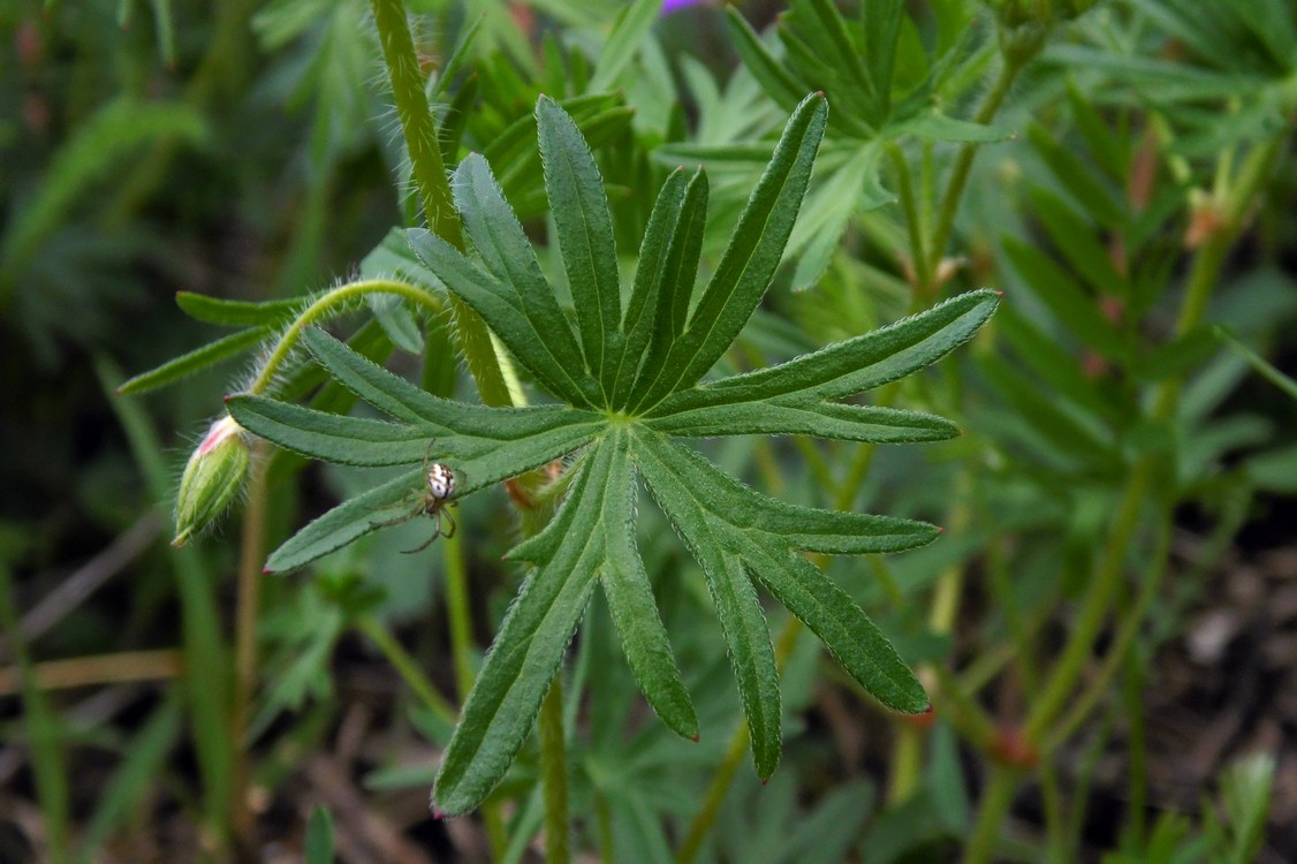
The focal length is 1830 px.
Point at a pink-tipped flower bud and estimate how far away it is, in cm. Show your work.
Location: (212, 479)
Opposite edges: (177, 547), (237, 424)
Size in the image = sqrt((237 - 177)^2 + (547 - 424)^2) = 137 px
Physical size: about 1.1 cm
Distance from the camera = focal length * physical size / size in the image = 1830 * 1.1 / 137 = 14.7 cm
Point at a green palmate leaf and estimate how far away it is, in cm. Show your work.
Location: (629, 444)
Opposite edges: (250, 429), (950, 433)
Size in the image = sqrt((950 - 250)^2 + (433 - 429)^2) = 700 px
Physical size: about 5.1 cm
Distance from the camera = focal length * physical size / size in the image = 1830 * 5.1 / 700 = 13.3 cm
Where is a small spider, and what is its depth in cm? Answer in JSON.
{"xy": [432, 505], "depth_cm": 13.3}
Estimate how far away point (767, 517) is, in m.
0.132
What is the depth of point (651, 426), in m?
0.136
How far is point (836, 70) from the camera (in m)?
0.159
